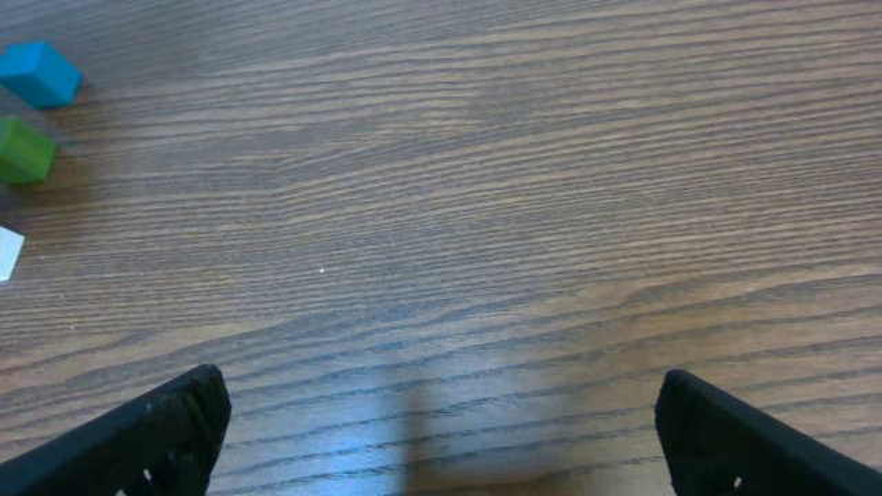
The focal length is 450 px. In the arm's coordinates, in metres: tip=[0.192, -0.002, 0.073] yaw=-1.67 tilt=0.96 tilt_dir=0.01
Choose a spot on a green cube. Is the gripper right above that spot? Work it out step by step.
Green cube: at (21, 149)
Where the gripper would land: (470, 428)
Offset right in the image ≈ -0.249 m
Offset up in the image ≈ 0.139 m
Image right, in the arm's axes = (cos(yaw), sin(yaw)) = (cos(-1.67), sin(-1.67)) = (-0.099, -0.995)
Image up, in the arm's axes = (-sin(yaw), cos(yaw)) = (0.995, -0.099)
Move = offset right × image right + offset up × image up = -0.249 × (-0.099, -0.995) + 0.139 × (0.995, -0.099) = (0.163, 0.234) m
Target = tip + move = (0.192, -0.002) + (0.163, 0.234) = (0.355, 0.232) m
Length of the move = √(0.163² + 0.234²) = 0.285 m
Lined up (within 0.02 m)? 0.285 ≥ 0.02, so no
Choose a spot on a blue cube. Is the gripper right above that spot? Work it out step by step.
Blue cube: at (39, 72)
Where the gripper would land: (470, 428)
Offset right in the image ≈ -0.261 m
Offset up in the image ≈ 0.196 m
Image right, in the arm's axes = (cos(yaw), sin(yaw)) = (cos(-1.67), sin(-1.67)) = (-0.099, -0.995)
Image up, in the arm's axes = (-sin(yaw), cos(yaw)) = (0.995, -0.099)
Move = offset right × image right + offset up × image up = -0.261 × (-0.099, -0.995) + 0.196 × (0.995, -0.099) = (0.221, 0.240) m
Target = tip + move = (0.192, -0.002) + (0.221, 0.240) = (0.413, 0.238) m
Length of the move = √(0.221² + 0.240²) = 0.326 m
Lined up (within 0.02 m)? 0.326 ≥ 0.02, so no
